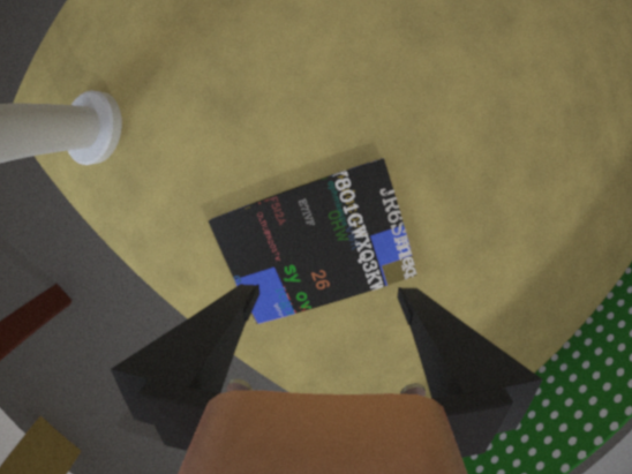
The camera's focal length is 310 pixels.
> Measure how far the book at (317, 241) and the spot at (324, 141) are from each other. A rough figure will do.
103mm
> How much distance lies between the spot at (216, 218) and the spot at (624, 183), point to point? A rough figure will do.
568mm
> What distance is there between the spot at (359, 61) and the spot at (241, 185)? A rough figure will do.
176mm
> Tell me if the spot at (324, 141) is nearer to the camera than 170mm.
Nope
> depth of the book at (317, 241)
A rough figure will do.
318mm
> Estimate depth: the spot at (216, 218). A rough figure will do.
316mm
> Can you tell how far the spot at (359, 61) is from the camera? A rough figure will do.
272mm
